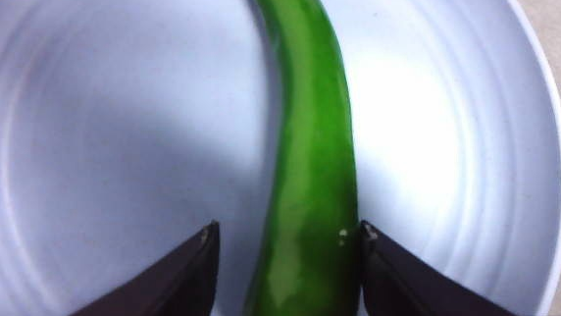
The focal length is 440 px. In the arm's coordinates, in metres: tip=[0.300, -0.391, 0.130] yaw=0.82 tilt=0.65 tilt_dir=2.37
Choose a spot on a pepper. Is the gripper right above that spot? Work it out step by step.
Pepper: at (306, 195)
Where the gripper would land: (288, 236)
Offset right in the picture ≈ 0.006 m
Offset up in the picture ≈ 0.013 m
Picture right, in the arm's axes = (cos(yaw), sin(yaw)) = (cos(0.82), sin(0.82)) = (0.682, 0.731)
Picture up, in the arm's axes = (-sin(yaw), cos(yaw)) = (-0.731, 0.682)
Move = offset right * picture right + offset up * picture up = 0.006 * (0.682, 0.731) + 0.013 * (-0.731, 0.682) = (-0.005, 0.013) m
Goal = tip + move = (0.300, -0.391) + (-0.005, 0.013) = (0.295, -0.378) m
Distance to move = sqrt((-0.005)^2 + 0.013^2) = 0.014 m
Lined up (within 0.02 m)? 0.014 < 0.02, so yes
